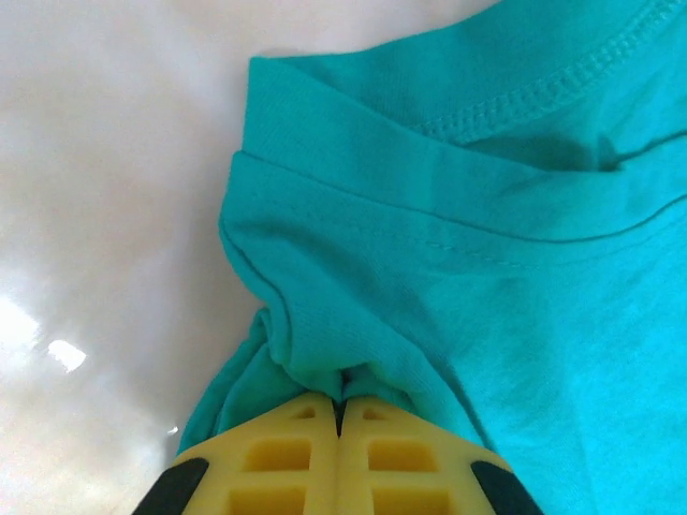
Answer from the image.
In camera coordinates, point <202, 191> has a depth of 0.076 meters.
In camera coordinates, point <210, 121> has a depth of 0.074 meters.
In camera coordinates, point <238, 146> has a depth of 0.076 meters.
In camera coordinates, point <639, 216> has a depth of 0.104 meters.
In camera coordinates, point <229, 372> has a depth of 0.086 meters.
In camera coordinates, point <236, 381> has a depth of 0.085 meters.
